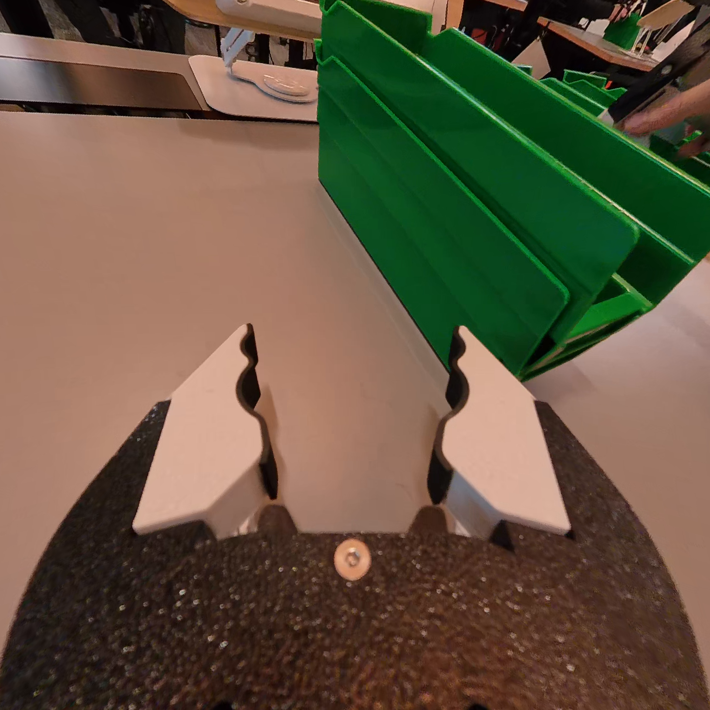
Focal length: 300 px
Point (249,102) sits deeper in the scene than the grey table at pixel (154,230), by 14 centimetres.
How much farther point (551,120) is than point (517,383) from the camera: 10 centimetres.
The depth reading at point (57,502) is 13 centimetres.
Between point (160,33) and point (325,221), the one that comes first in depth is point (325,221).
